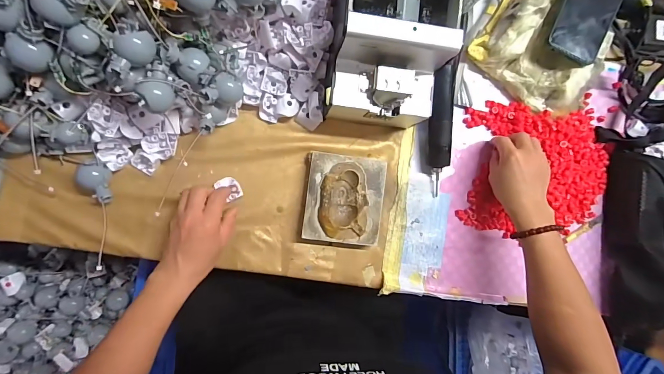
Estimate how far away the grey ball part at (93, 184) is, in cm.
40.4
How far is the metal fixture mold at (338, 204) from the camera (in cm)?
44.9
